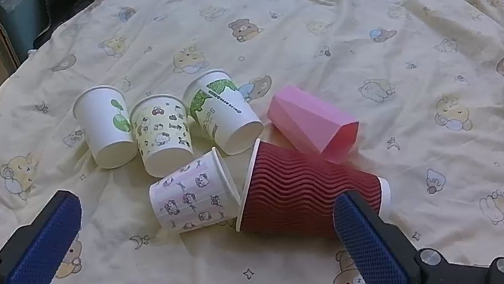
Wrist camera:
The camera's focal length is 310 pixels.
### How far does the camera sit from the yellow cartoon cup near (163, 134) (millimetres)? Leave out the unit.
315

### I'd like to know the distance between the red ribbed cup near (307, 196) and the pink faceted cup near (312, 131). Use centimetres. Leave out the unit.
9.1

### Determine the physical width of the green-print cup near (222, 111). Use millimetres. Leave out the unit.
59

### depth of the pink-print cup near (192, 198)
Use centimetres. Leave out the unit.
25.5

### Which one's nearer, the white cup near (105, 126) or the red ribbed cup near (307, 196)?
red ribbed cup

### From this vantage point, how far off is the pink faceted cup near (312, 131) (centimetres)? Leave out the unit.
30.4

